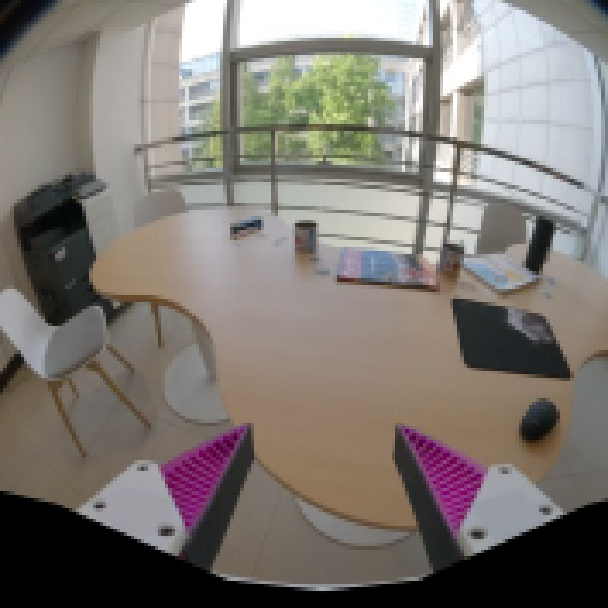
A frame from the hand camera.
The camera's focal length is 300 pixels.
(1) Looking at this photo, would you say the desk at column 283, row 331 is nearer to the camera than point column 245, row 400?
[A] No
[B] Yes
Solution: [A]
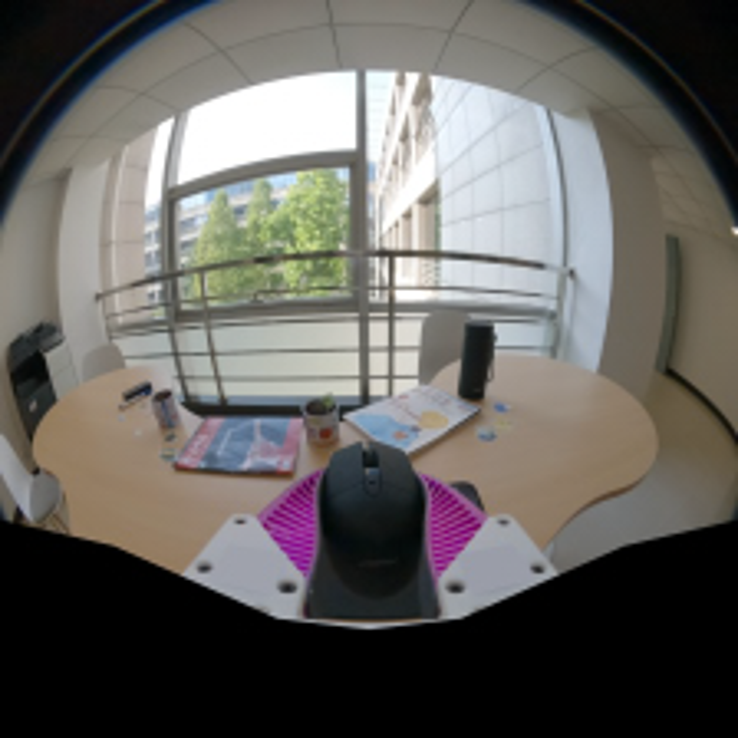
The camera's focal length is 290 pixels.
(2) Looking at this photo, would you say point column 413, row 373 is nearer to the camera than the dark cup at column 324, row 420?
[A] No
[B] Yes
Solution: [A]
